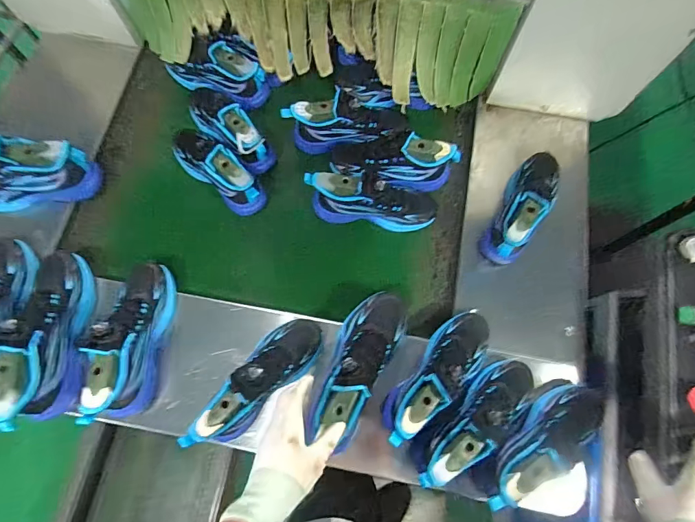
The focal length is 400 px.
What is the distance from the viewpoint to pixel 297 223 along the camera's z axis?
38.28 inches

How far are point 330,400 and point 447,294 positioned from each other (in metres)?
0.315

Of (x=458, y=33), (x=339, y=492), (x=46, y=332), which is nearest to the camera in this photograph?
(x=46, y=332)

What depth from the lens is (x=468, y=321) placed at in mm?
692

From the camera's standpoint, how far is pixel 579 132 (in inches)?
33.82

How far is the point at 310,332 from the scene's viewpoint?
699 millimetres

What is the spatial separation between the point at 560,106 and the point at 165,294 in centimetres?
88.2

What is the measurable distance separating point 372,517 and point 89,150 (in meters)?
1.203

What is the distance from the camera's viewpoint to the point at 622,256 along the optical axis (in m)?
1.260

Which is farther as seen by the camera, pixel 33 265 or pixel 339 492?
pixel 339 492

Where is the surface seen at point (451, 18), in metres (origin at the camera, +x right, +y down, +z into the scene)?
(0.186, -0.433, 0.723)

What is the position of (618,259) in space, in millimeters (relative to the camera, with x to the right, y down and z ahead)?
(858, -3, 1279)

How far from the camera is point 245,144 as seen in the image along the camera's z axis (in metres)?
0.778

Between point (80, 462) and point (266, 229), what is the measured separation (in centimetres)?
82.9

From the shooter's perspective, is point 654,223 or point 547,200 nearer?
point 547,200

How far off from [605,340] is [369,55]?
765 millimetres

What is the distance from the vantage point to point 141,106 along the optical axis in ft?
3.052

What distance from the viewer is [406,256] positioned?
85.8 centimetres

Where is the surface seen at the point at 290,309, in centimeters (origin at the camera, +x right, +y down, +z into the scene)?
(-13.5, 11.5, 96.0)

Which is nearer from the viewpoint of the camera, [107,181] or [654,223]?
[107,181]

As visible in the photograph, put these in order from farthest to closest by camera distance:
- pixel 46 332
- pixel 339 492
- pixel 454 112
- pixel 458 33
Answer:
pixel 339 492
pixel 454 112
pixel 458 33
pixel 46 332

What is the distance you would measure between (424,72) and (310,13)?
0.812 feet

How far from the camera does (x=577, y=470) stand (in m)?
0.722
